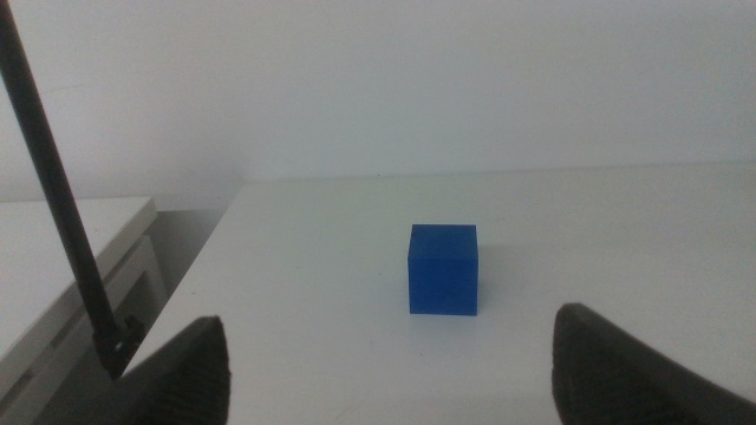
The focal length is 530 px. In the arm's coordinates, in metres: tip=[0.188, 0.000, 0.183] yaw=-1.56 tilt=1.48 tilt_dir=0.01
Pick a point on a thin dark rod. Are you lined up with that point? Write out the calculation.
Thin dark rod: at (65, 202)
Spot straight below the gripper: below the picture
Gap right in the picture ≈ -0.248 m
Gap up in the picture ≈ 0.285 m
Picture right, in the arm's axes = (cos(yaw), sin(yaw)) = (cos(-1.56), sin(-1.56)) = (0.011, -1.000)
Picture up, in the arm's axes = (-sin(yaw), cos(yaw)) = (1.000, 0.011)
Move = gap right * picture right + gap up * picture up = -0.248 * (0.011, -1.000) + 0.285 * (1.000, 0.011) = (0.282, 0.251) m
Target = tip + move = (0.188, 0.000) + (0.282, 0.251) = (0.470, 0.251) m
Length of the move = sqrt(0.282^2 + 0.251^2) = 0.378 m
Lined up (within 0.02 m)? 0.378 >= 0.02, so no
